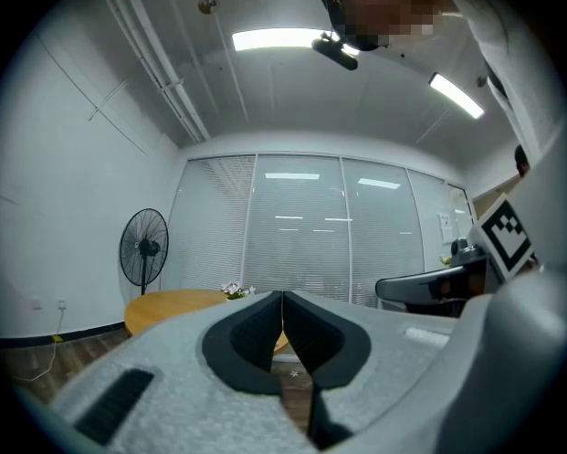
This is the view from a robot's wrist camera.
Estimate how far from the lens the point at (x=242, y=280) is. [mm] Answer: 1309 mm
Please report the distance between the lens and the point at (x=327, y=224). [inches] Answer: 57.5 in
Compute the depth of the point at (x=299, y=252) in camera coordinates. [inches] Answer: 54.8 in
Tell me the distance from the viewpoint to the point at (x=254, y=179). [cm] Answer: 161.2 cm
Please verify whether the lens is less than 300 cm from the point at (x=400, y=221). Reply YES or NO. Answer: YES
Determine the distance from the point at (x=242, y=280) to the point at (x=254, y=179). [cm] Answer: 117.1 cm
